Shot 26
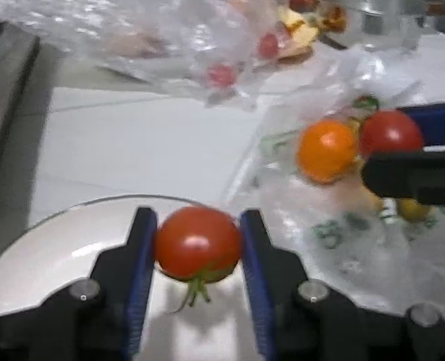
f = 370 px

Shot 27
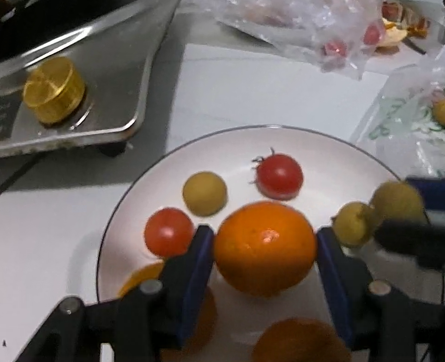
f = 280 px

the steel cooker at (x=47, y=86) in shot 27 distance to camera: 0.133 m
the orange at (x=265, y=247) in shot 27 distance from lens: 0.102 m
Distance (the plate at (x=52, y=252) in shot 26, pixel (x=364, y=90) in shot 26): 0.251 m
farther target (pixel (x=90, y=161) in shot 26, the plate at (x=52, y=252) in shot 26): pixel (x=90, y=161) in shot 26
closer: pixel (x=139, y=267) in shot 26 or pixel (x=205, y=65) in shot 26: pixel (x=139, y=267) in shot 26
